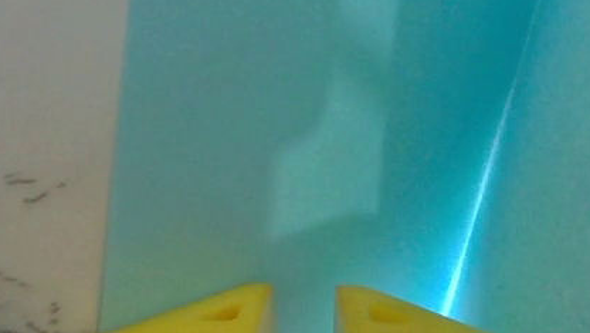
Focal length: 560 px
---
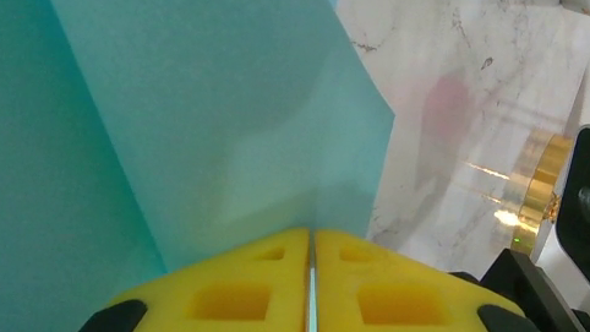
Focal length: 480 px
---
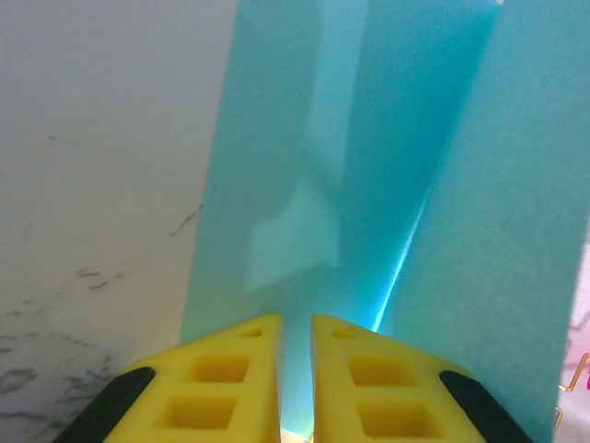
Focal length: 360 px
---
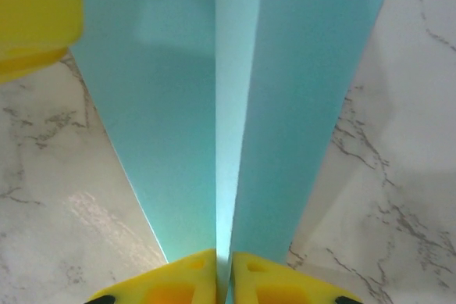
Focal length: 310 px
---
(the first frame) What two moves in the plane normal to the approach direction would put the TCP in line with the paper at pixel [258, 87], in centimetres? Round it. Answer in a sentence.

You'd go 1 centimetre to the left and 4 centimetres up.

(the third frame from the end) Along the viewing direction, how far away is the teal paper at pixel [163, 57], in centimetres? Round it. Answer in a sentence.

That's 7 centimetres.

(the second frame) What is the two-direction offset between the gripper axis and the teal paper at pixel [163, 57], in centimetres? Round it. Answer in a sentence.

Move 2 centimetres to the left and 4 centimetres up.

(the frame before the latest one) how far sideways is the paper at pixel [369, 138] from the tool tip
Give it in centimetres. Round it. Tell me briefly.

Roughly 2 centimetres to the right.

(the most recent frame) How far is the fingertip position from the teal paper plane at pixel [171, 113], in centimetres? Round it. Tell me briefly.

Something like 5 centimetres.

